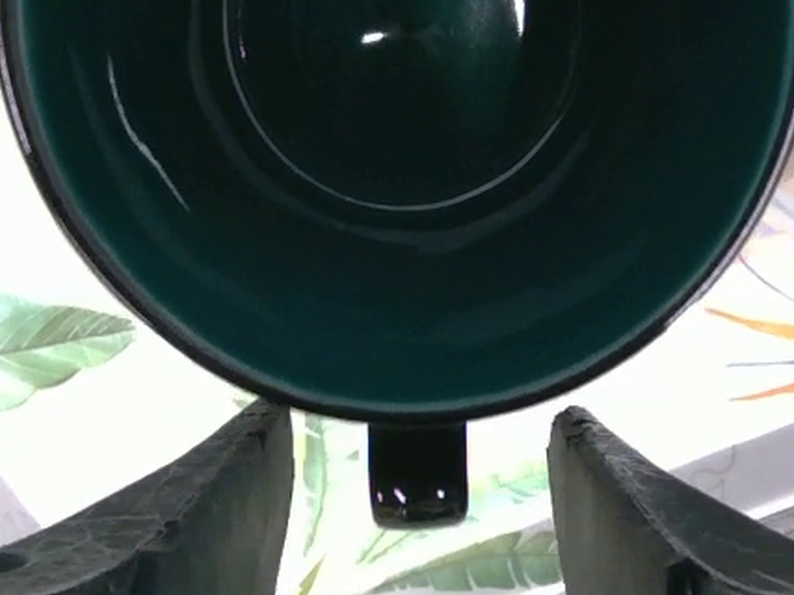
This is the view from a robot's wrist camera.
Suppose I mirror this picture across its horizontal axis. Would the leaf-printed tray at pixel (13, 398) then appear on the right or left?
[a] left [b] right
a
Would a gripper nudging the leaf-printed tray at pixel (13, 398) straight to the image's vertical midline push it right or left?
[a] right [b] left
a
